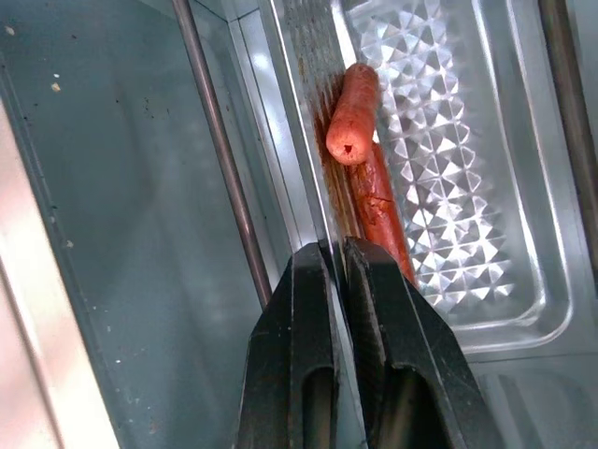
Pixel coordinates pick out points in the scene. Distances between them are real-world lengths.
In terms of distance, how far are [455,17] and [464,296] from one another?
0.597 ft

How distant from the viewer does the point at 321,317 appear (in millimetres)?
65

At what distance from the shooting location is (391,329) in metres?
0.062

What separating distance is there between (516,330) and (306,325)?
0.780 ft

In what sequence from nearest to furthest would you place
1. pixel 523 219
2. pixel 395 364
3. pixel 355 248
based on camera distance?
pixel 395 364, pixel 355 248, pixel 523 219

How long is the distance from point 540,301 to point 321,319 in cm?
24.1

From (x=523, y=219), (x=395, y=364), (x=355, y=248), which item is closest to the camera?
(x=395, y=364)

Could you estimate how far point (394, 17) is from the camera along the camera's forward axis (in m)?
0.235

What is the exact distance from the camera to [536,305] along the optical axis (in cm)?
24.4

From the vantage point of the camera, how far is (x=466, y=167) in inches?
9.28

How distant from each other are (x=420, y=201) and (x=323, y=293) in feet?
0.643

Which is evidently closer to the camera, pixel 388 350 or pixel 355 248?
pixel 388 350

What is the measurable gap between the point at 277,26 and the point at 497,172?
18.9cm

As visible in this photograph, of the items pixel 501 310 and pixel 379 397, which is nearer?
pixel 379 397

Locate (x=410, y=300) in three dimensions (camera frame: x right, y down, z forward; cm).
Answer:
(2.2, 1.4, 6.8)

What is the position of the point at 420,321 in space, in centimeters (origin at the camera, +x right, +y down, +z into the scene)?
(2.2, 1.7, 6.4)

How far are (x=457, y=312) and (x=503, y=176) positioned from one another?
3.71 inches

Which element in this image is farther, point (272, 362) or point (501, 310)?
point (501, 310)

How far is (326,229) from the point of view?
3.42 inches

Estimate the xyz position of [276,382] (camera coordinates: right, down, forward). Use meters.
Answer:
(-0.003, 0.025, 0.058)

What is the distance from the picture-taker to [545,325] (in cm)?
23.8

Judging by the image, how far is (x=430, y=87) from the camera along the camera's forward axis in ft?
0.775

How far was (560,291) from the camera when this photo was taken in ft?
0.768
